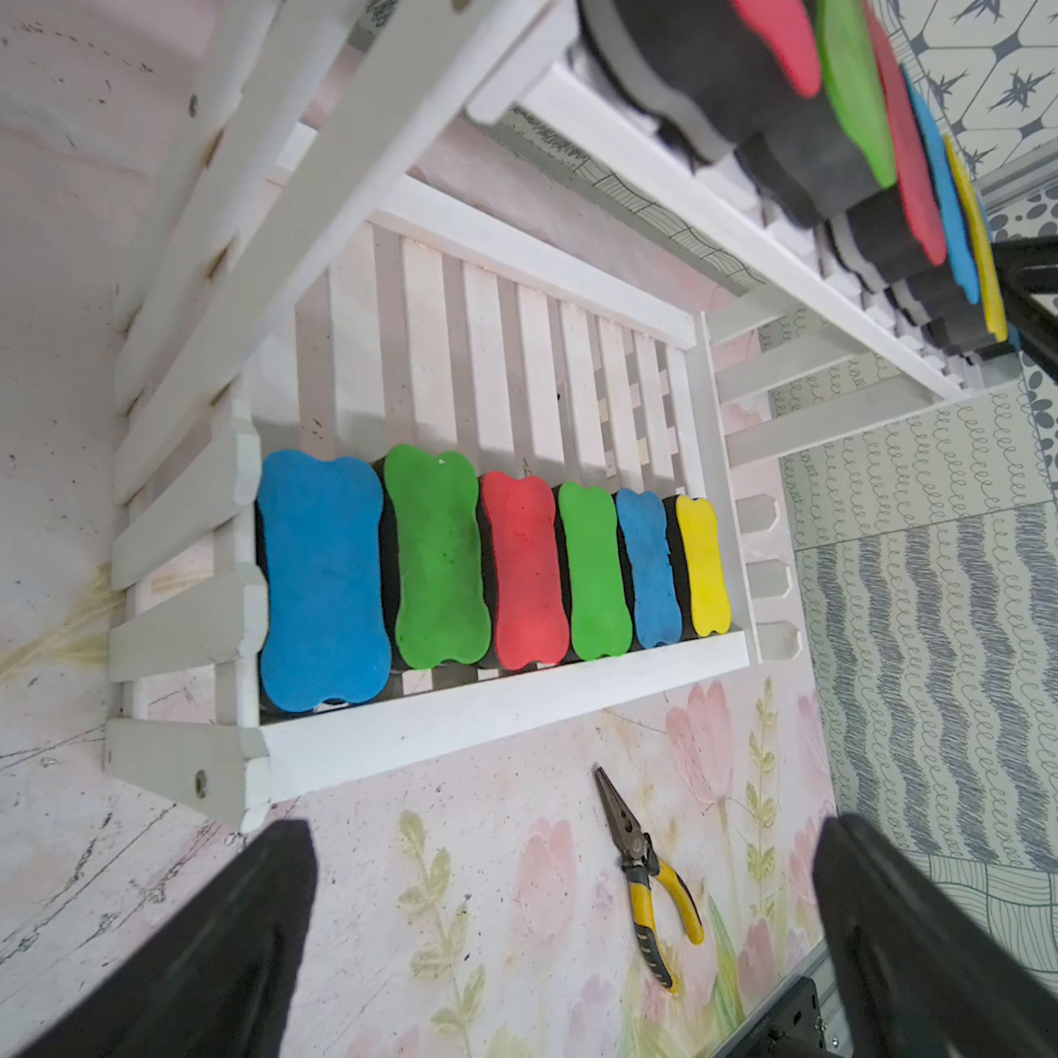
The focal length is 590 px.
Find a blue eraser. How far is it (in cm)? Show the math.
Position in the image: (321, 501)
Edge pixels: (322, 461), (325, 701)
Span in pixels = sqrt((325 - 322)^2 + (701 - 461)^2) = 240 px
Actual span ≈ 6.7 cm
Distance = focal length * actual span / span in pixels = 590 * 6.7 / 240 = 16.5 cm
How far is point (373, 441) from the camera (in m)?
0.216
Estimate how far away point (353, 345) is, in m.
0.219
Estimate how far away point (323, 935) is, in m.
0.292
